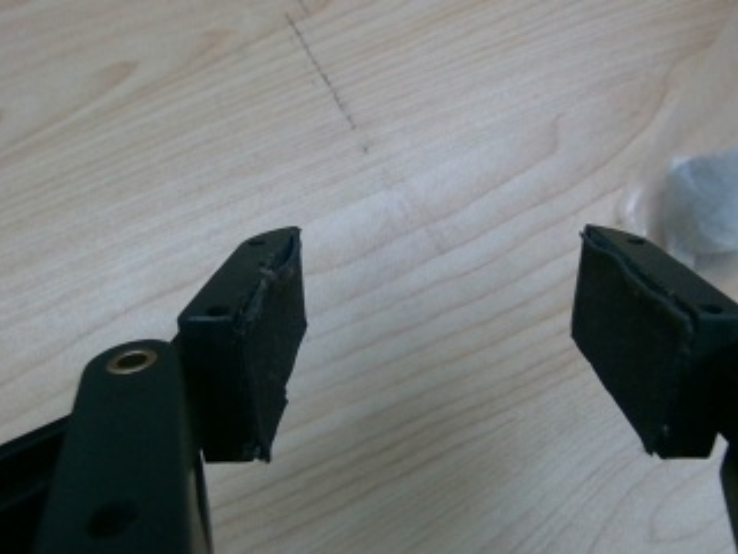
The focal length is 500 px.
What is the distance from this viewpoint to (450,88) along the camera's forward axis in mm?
187

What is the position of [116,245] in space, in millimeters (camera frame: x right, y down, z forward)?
(-81, -10, 168)

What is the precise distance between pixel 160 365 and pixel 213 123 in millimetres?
135

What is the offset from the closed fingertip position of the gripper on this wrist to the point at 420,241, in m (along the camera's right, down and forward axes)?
(0.004, -0.007, 0.057)

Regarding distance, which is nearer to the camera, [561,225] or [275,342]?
[275,342]

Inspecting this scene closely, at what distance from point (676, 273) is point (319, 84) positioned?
0.489ft

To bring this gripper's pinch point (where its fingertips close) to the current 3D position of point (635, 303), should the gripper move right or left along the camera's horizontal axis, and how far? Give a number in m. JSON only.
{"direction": "right", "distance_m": 0.031}

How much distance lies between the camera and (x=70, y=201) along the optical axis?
175 millimetres

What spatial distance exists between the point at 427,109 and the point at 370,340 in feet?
0.292

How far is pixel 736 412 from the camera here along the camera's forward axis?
0.217 feet

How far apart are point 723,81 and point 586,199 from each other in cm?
8.2

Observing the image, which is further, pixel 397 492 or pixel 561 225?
pixel 561 225

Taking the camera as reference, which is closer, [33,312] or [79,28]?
[33,312]

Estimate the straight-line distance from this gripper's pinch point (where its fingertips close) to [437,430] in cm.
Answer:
6.1

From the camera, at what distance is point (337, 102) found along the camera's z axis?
0.610 feet

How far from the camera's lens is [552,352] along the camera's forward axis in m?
0.150

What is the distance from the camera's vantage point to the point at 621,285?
0.276 ft

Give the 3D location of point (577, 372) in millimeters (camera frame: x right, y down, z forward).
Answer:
(64, 29, 148)

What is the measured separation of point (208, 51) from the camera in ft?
0.647

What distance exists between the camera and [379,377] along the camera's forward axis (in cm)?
15.0

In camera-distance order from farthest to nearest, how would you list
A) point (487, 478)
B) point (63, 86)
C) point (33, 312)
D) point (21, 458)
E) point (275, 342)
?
point (63, 86)
point (33, 312)
point (487, 478)
point (275, 342)
point (21, 458)

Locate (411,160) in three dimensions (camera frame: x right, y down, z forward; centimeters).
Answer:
(1.5, -4.1, 17.6)

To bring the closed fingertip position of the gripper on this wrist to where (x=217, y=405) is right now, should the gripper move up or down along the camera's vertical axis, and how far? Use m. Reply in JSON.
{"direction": "down", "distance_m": 0.024}

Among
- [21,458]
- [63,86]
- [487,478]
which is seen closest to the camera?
[21,458]

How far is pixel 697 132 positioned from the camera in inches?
6.95

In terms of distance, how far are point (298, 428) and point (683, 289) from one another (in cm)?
10.8

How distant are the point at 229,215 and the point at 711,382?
14.4 cm
